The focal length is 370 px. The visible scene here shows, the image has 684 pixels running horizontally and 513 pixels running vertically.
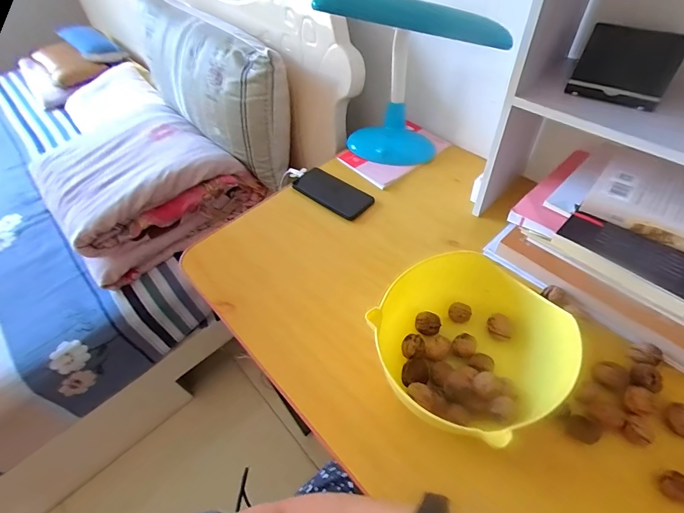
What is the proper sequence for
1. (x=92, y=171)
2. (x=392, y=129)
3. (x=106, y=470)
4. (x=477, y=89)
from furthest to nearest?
1. (x=106, y=470)
2. (x=92, y=171)
3. (x=392, y=129)
4. (x=477, y=89)

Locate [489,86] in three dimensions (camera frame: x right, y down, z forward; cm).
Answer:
(29.6, -34.2, 73.2)

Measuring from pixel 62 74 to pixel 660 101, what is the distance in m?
1.86

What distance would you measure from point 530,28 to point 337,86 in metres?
0.46

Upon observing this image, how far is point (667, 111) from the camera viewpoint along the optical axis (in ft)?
1.43

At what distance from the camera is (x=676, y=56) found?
1.352 ft

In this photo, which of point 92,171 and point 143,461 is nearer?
point 92,171

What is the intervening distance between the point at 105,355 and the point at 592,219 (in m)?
1.02

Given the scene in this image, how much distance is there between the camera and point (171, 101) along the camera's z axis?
112.4 cm

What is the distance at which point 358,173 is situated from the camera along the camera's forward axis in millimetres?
738

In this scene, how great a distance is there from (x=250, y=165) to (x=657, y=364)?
2.880 ft

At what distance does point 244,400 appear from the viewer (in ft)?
4.30

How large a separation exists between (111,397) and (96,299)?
26.4 cm

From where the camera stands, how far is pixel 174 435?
1.19 metres

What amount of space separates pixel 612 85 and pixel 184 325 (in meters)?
1.04

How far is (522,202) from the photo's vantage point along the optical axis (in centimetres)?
52.3

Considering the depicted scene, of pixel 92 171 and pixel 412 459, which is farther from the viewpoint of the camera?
pixel 92 171

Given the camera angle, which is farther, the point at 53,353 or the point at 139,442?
the point at 139,442

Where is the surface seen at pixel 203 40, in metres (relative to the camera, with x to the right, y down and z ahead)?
(-0.331, -0.517, 0.876)

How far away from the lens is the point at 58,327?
2.848ft

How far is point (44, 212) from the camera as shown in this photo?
104.1 centimetres

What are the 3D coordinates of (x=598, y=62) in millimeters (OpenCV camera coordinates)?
(320, -242, 456)

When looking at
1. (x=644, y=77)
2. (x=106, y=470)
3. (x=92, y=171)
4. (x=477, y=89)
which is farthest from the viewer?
(x=106, y=470)
